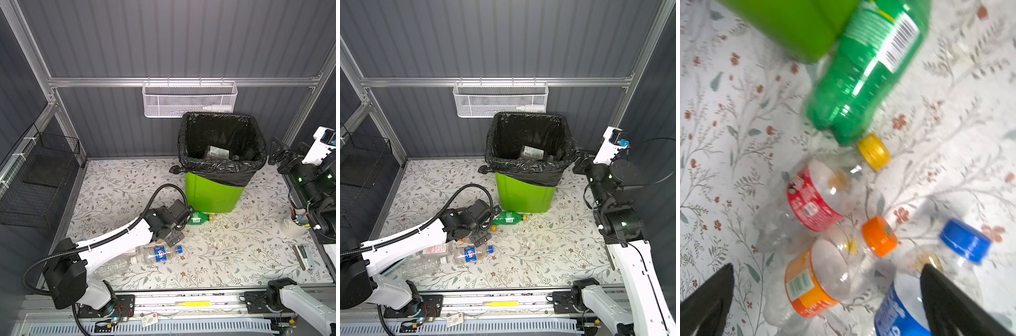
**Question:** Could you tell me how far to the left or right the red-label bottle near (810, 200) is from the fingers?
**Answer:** Left 0.5 in

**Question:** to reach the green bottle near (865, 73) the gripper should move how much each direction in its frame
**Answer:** Right 1.3 in, up 3.3 in, forward 3.8 in

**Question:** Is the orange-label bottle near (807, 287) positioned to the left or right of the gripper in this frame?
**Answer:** Left

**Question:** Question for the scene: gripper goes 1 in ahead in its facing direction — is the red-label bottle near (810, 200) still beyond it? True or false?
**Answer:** True

